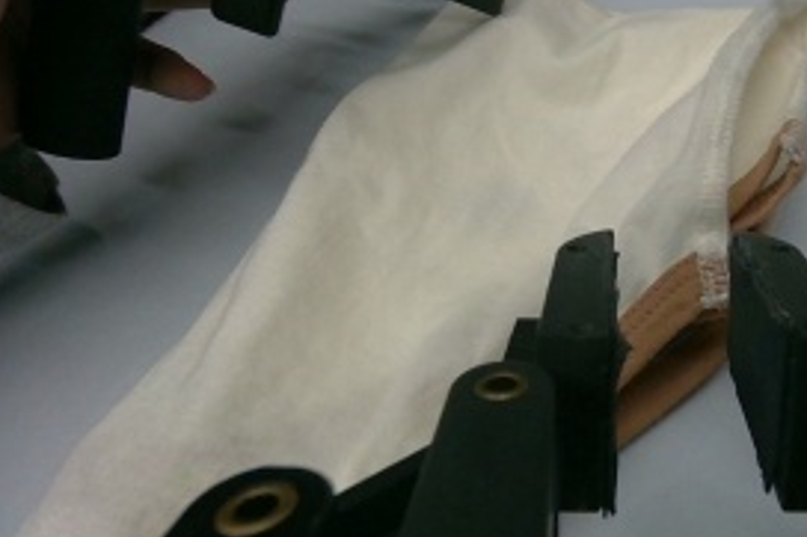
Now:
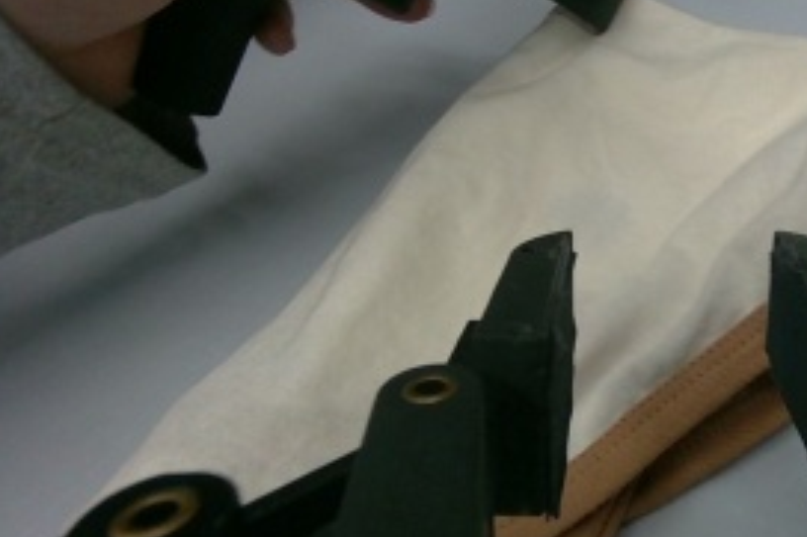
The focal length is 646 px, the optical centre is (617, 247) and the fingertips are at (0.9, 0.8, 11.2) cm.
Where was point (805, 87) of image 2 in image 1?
[699, 55]
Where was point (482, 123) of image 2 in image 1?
[375, 121]
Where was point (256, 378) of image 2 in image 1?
[160, 413]
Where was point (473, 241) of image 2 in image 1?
[378, 244]
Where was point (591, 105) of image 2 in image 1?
[488, 93]
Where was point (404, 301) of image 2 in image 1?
[310, 314]
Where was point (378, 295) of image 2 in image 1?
[281, 311]
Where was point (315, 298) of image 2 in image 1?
[216, 321]
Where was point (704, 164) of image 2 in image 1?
[606, 142]
